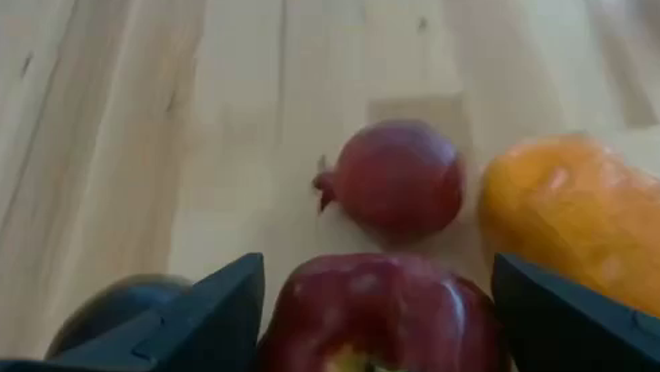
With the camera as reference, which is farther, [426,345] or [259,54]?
[259,54]

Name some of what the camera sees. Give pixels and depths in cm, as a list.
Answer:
- red apple (376, 341): 9.0 cm

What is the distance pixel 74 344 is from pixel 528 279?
12.4 cm

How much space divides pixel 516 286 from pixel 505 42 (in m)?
0.18

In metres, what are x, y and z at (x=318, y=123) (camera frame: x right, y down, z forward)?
(-0.005, -0.030, 0.211)

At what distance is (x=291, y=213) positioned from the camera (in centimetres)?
18.9

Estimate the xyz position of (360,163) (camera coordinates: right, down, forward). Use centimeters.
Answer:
(1.1, -0.8, 15.3)

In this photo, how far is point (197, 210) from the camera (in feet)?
0.63

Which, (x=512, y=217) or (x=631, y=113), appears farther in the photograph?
(x=631, y=113)

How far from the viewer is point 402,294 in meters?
0.09

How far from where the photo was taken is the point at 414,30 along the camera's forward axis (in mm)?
237

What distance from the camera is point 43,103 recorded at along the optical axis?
8.97 inches

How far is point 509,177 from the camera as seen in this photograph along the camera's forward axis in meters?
0.14

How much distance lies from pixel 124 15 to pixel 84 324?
192 millimetres

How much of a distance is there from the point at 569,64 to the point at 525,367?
185 mm

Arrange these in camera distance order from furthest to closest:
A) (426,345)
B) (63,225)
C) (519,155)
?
(63,225) > (519,155) > (426,345)

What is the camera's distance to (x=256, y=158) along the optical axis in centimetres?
20.4

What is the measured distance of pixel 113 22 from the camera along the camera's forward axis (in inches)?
9.98
